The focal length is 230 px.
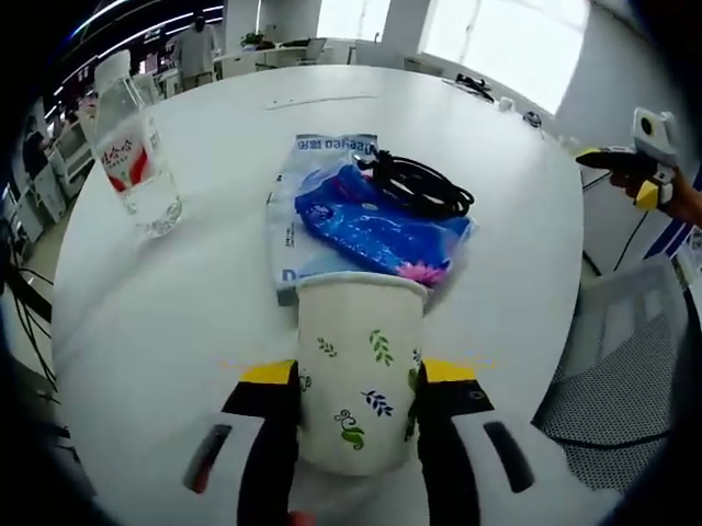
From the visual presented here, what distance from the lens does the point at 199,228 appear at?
177mm

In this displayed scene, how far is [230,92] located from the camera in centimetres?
44.0

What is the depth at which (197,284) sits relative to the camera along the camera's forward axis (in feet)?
0.485

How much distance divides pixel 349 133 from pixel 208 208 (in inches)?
8.98

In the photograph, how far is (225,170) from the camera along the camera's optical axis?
0.229 metres

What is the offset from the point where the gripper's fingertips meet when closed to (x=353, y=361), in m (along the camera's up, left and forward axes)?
(0.012, -0.001, -0.041)

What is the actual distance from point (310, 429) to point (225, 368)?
0.249 feet

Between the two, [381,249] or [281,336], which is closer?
[281,336]

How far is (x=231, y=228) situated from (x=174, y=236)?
2.47 inches

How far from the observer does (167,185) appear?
0.471ft

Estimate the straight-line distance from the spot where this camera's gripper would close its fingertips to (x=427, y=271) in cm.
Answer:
7.5

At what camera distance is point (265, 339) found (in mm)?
136

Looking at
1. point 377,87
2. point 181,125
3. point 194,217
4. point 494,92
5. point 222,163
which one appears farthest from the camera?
point 494,92

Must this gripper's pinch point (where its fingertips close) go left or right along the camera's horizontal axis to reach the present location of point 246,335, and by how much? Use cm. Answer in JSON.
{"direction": "left", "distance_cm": 7.0}

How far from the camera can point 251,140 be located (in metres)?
0.273

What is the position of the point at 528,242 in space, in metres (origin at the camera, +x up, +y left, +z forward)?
(0.023, -0.215, 0.236)

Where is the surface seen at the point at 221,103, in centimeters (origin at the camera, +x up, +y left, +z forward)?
(36.7, 31.9, 38.0)

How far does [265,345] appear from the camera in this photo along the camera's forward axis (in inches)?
5.26

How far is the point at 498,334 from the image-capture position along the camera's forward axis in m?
0.161

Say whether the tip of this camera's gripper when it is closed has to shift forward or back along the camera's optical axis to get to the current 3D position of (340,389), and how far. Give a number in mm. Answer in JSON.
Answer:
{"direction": "back", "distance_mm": 44}

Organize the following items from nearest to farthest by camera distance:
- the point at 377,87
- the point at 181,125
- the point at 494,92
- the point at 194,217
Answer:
the point at 194,217
the point at 181,125
the point at 377,87
the point at 494,92

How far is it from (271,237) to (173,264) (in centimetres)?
9.5

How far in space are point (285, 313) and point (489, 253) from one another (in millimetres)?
198

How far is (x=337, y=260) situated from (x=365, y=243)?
0.024 m

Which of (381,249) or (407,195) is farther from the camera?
(407,195)

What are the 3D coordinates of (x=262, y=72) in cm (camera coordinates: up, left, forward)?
(71.5, 36.1, 61.3)
